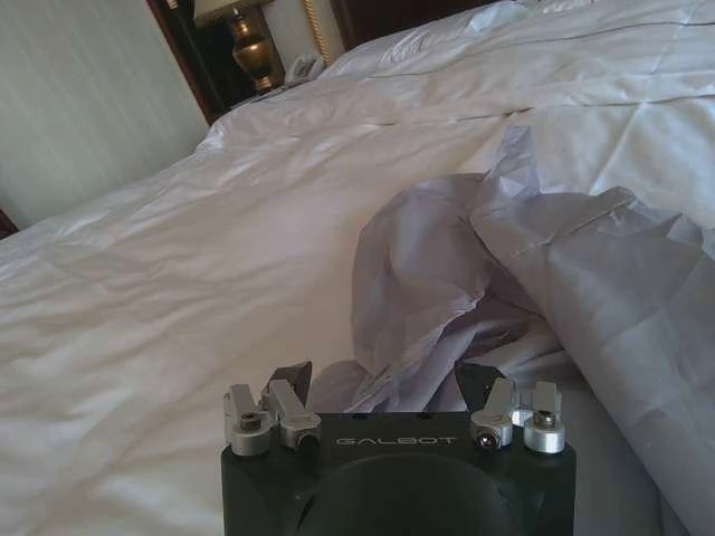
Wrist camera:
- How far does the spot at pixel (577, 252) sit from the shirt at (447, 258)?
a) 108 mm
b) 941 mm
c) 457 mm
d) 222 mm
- a
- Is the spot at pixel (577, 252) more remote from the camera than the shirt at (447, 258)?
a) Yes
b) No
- b
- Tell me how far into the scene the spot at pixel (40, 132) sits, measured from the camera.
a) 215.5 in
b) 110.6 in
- b
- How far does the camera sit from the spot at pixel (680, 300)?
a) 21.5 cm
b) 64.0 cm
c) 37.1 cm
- a
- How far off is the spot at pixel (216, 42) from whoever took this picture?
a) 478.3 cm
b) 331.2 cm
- b
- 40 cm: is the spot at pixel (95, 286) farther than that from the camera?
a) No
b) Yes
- b
